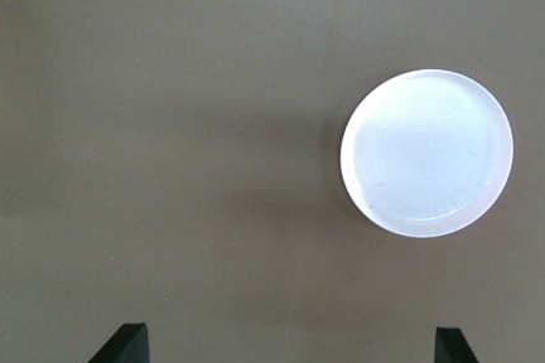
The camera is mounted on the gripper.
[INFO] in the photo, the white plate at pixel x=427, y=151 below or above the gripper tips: above
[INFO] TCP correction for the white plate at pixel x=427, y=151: 12.2cm right, then 2.6cm up
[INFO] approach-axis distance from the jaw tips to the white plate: 37.7cm
